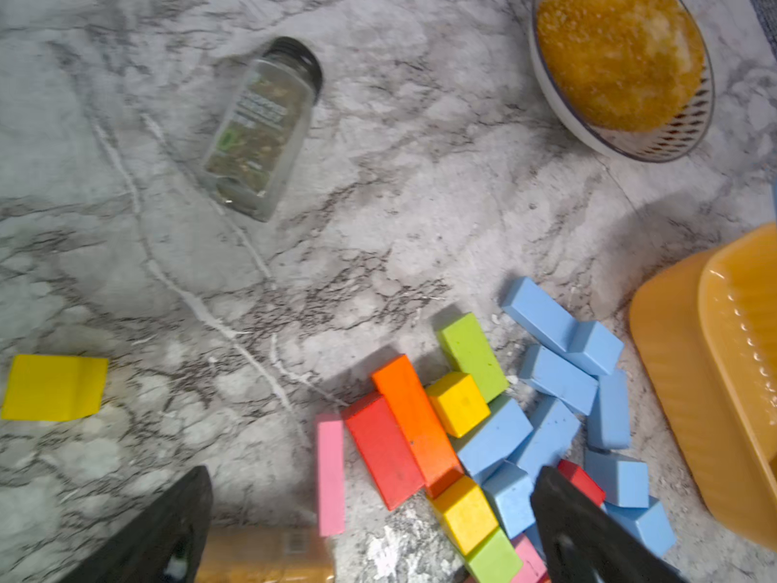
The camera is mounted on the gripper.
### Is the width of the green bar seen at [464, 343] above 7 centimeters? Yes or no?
no

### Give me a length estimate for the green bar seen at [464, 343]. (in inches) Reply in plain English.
The estimate for the length of the green bar seen at [464, 343] is 2.3 inches.

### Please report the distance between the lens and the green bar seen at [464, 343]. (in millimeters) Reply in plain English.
The green bar seen at [464, 343] appears at a camera distance of 237 millimeters.

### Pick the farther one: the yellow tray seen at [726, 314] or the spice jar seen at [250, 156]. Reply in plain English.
Between the yellow tray seen at [726, 314] and the spice jar seen at [250, 156], the greater distance from the camera belongs to the yellow tray.

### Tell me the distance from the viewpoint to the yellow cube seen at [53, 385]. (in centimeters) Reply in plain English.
In this image, the depth of the yellow cube seen at [53, 385] is roughly 16.3 centimeters.

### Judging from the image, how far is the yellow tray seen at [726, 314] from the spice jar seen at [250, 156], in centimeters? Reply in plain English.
The yellow tray seen at [726, 314] and the spice jar seen at [250, 156] sit about 45.0 centimeters from each other.

